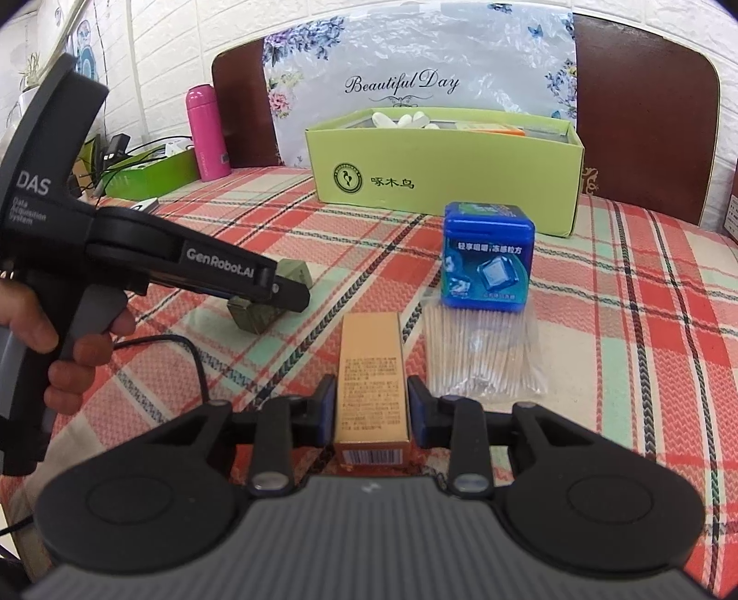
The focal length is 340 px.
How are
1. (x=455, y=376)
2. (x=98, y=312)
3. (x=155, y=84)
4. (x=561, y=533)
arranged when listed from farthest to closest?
(x=155, y=84) > (x=455, y=376) > (x=98, y=312) > (x=561, y=533)

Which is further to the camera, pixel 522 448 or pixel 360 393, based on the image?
pixel 360 393

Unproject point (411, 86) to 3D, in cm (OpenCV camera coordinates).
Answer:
(5.7, -29.1, 40.4)

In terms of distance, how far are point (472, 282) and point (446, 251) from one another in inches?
0.95

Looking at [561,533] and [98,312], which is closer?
[561,533]

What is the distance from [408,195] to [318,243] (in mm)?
102

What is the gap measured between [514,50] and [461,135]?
0.656 ft

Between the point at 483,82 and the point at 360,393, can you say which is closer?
the point at 360,393

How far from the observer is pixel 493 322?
0.199 meters

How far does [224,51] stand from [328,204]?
46.2 centimetres

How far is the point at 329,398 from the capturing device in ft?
0.360

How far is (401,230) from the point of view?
30.9 centimetres

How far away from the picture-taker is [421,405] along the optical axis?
4.05 inches

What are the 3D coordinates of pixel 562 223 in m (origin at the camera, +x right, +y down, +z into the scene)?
(0.173, -0.068, 0.269)

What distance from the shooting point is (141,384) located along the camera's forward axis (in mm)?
183

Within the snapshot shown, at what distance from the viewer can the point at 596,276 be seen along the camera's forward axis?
9.20 inches

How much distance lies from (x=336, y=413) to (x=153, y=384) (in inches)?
5.65

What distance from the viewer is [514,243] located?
180 millimetres

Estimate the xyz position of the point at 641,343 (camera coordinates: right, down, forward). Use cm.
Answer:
(17.8, 2.9, 17.2)

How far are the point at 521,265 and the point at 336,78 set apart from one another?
16.89 inches

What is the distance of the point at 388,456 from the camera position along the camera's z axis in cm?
11.0

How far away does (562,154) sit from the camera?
23.1 centimetres

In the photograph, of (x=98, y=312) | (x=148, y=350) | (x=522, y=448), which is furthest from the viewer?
(x=148, y=350)
